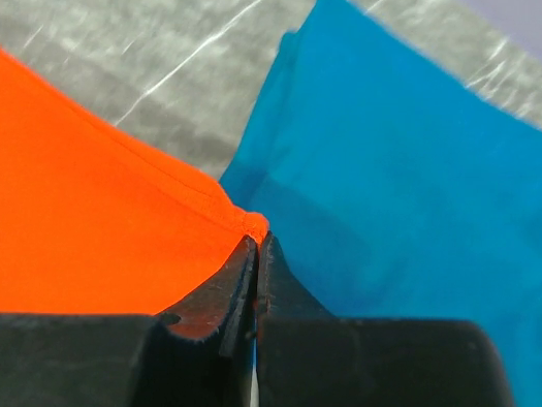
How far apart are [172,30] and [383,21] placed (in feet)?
0.531

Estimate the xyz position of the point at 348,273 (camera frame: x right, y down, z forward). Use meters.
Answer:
(0.042, 0.038, 0.220)

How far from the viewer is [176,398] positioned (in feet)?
0.145

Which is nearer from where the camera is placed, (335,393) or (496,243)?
(335,393)

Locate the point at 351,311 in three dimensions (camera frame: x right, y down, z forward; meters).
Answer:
(0.043, 0.057, 0.217)

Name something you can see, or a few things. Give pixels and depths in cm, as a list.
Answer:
- teal blue cloth t-shirt [433, 207]: 23.2 cm

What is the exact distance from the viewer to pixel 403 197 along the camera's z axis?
22.8cm

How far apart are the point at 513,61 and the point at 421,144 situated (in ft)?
0.601

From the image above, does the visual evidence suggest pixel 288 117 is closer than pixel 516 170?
Yes

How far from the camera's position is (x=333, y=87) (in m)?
0.223

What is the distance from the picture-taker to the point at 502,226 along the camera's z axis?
0.245 metres

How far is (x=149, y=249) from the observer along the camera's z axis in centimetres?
22.3

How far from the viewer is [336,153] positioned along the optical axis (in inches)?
8.68

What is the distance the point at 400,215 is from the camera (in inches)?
8.95

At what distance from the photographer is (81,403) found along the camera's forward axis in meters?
0.030

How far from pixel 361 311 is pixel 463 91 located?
0.151 meters

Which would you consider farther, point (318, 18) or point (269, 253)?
point (318, 18)

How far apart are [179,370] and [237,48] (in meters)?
0.273
